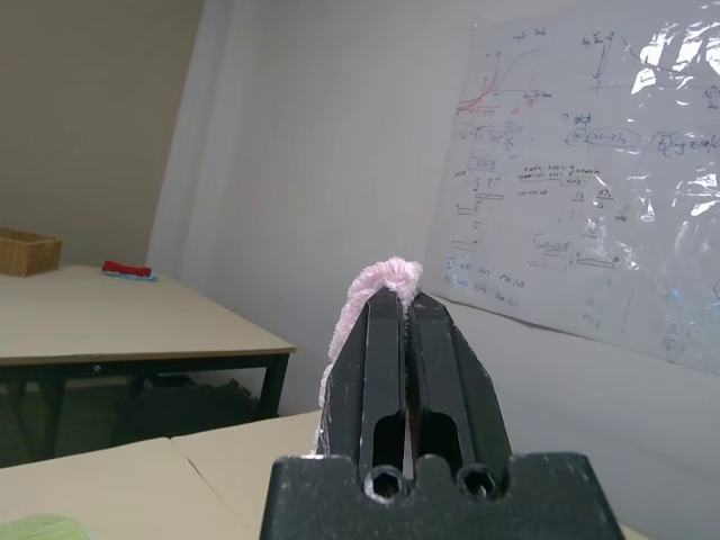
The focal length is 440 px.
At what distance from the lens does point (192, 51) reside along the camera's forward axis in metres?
2.46

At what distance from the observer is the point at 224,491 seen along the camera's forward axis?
0.65 meters

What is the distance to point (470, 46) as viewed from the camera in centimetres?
154.0

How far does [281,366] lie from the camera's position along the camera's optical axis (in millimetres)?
1599

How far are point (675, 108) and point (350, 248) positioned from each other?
114.9 cm

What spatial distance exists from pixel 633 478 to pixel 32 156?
263.7 cm

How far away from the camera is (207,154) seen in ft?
8.30

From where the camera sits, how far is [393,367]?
0.09 meters

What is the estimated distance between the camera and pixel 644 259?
1142 mm

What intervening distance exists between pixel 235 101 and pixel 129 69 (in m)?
0.55

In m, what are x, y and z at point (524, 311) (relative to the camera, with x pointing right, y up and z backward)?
(0.508, -0.122, -1.328)

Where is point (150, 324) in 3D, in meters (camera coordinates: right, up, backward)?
(-0.646, -0.170, -1.374)

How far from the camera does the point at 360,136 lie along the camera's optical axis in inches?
72.87

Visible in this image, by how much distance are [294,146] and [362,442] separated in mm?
2180

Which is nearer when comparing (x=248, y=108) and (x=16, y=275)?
(x=16, y=275)

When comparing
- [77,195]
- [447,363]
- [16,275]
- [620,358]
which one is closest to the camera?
[447,363]

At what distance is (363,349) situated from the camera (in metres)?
0.10

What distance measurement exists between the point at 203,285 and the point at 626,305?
2.12m

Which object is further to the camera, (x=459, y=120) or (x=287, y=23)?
(x=287, y=23)

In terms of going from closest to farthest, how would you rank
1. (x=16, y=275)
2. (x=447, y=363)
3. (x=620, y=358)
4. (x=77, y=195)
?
1. (x=447, y=363)
2. (x=620, y=358)
3. (x=16, y=275)
4. (x=77, y=195)

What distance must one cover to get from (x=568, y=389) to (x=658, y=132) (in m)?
0.73

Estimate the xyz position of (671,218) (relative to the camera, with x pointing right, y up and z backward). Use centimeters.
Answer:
(80.1, 13.2, -111.3)
